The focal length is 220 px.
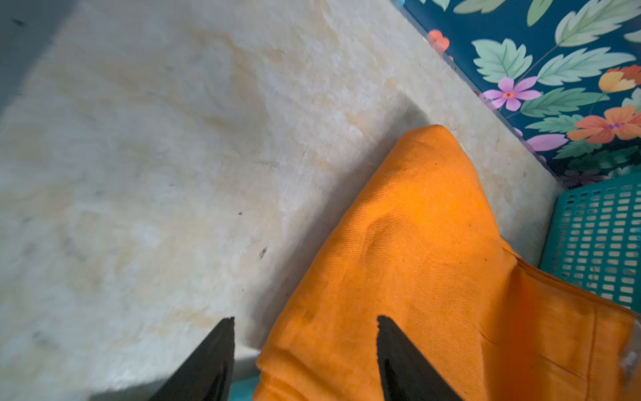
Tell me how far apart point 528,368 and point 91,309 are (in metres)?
0.36

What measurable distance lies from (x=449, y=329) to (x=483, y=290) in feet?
0.20

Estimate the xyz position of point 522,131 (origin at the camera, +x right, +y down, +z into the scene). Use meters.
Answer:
(0.341, -0.105, 0.362)

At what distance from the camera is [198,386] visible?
6.4 centimetres

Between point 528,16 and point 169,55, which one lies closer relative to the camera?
point 169,55

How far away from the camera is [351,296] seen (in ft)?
0.54

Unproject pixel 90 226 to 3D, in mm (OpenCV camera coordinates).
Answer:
(-134, 14, 134)

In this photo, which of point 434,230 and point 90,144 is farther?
point 434,230

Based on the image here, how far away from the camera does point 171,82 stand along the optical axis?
6.04 inches

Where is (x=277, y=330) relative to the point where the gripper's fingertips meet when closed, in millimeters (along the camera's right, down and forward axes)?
(-24, 31, 55)

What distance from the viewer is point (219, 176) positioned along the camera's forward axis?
163 mm

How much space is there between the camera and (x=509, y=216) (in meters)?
0.32

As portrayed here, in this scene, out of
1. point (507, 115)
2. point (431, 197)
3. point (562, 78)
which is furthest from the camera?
point (507, 115)

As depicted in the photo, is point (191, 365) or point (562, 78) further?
point (562, 78)

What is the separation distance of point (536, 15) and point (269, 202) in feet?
1.07

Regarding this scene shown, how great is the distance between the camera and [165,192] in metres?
0.15

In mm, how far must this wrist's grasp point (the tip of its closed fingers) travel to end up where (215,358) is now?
39

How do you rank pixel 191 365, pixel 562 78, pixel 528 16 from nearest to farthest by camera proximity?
pixel 191 365, pixel 528 16, pixel 562 78

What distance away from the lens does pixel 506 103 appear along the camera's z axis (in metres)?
0.33

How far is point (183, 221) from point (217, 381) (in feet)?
0.34

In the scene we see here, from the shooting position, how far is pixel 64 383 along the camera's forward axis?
126mm

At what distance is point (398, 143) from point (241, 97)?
5.59 inches

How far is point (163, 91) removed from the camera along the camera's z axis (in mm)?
151

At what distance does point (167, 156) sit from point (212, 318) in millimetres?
110

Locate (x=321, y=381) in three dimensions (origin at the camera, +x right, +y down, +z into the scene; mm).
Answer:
(5, 111, 147)

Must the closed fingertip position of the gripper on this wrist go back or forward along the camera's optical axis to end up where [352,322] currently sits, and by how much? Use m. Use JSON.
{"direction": "forward", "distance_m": 0.066}

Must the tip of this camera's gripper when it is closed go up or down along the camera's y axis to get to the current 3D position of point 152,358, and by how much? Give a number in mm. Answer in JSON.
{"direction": "down", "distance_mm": 45}
